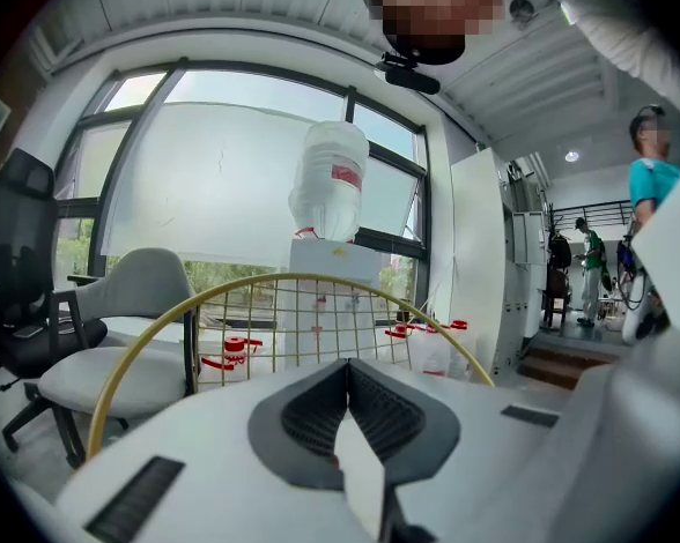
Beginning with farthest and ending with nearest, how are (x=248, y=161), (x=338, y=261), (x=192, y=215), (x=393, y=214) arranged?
1. (x=393, y=214)
2. (x=248, y=161)
3. (x=192, y=215)
4. (x=338, y=261)

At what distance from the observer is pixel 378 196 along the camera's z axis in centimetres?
138.9

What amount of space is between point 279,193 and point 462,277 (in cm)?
143.4

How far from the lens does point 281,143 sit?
105.9 centimetres

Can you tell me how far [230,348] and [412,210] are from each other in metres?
1.730

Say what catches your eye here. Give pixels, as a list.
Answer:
- water dispenser (326,184)

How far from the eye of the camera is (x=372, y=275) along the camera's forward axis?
53.8 cm

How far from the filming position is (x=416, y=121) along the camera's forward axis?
57.59 inches

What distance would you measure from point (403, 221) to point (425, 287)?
24.76 inches

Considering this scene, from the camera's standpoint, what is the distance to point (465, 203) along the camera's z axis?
113.0 centimetres

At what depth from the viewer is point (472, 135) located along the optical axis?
1500 millimetres

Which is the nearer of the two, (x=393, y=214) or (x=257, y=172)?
(x=257, y=172)

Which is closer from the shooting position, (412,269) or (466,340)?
(466,340)

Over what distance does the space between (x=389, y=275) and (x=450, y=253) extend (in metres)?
0.553

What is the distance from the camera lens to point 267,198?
1044 millimetres

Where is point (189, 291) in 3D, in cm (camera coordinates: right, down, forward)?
(-52.9, 7.0, 50.2)

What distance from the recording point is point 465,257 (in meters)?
1.128

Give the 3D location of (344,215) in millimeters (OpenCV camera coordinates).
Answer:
(13, -187, 564)
